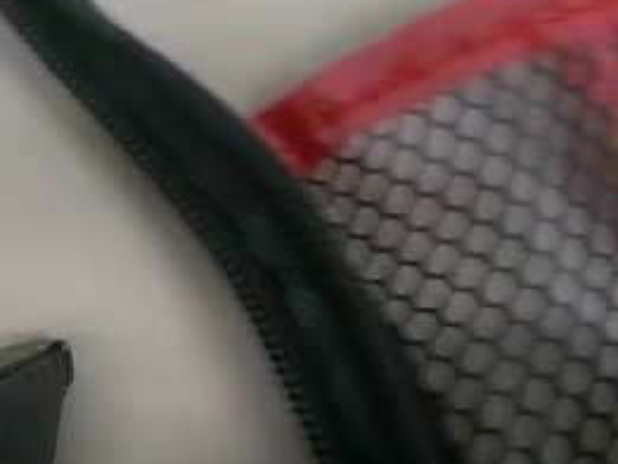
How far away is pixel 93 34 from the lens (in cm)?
11.0

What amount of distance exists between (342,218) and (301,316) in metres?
0.01

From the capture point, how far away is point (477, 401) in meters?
0.10

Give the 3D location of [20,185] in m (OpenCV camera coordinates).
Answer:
(-0.033, -0.005, 0.109)

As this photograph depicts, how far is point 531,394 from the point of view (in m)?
0.10

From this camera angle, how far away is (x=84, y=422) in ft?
0.33

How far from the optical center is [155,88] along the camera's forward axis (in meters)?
0.11

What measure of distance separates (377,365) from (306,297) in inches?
0.41

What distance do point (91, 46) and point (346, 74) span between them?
0.098 ft

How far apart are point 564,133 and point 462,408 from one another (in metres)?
0.04

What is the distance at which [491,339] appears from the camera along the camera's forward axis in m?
0.10

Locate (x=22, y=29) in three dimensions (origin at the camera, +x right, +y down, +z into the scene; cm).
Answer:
(-3.4, -2.4, 11.2)

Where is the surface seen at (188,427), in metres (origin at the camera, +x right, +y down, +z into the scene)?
(-0.014, 0.022, 0.104)

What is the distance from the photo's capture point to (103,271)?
0.11 metres

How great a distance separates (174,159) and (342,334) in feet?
0.09

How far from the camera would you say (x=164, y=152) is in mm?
105

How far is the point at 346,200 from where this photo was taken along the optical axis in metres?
0.11
